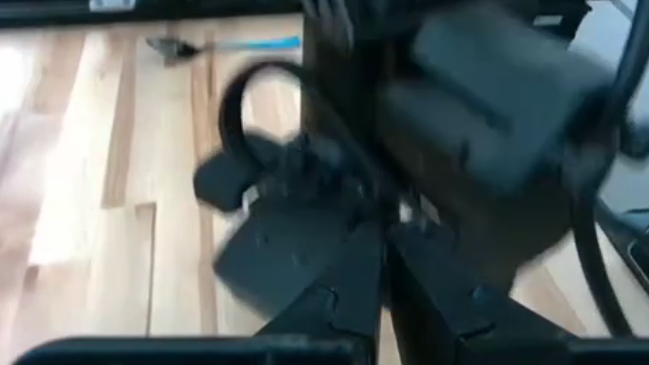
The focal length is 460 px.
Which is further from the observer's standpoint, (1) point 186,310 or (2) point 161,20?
(2) point 161,20

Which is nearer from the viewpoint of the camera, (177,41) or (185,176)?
(185,176)

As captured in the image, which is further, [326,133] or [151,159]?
[151,159]

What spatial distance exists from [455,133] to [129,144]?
1.182 feet

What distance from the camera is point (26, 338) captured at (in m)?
0.305

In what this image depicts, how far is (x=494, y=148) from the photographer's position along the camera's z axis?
0.122 m

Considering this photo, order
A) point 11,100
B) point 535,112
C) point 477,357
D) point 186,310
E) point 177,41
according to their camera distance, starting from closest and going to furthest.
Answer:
point 477,357
point 535,112
point 186,310
point 11,100
point 177,41

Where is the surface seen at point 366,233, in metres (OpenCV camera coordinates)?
(0.009, 0.011, 0.098)

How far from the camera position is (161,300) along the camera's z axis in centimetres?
32.5

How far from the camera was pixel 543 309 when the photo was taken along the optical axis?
13.11 inches

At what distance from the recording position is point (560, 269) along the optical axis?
0.354 meters

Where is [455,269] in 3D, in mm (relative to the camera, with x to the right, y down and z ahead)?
(23, 15, 79)

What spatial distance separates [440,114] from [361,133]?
1.99 inches

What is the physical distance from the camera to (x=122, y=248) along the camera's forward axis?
0.350 meters

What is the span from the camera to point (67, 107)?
446 mm

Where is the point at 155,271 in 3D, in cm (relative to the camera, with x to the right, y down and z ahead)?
(-12.2, 6.4, 34.0)

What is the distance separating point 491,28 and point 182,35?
475 mm

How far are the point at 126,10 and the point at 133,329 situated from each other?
39.0 centimetres

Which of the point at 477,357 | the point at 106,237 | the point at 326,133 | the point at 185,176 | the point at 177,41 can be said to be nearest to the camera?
the point at 477,357

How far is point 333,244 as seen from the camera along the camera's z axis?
7.49 inches

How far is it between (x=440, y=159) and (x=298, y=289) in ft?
0.266

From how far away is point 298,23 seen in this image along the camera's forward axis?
56.4 cm
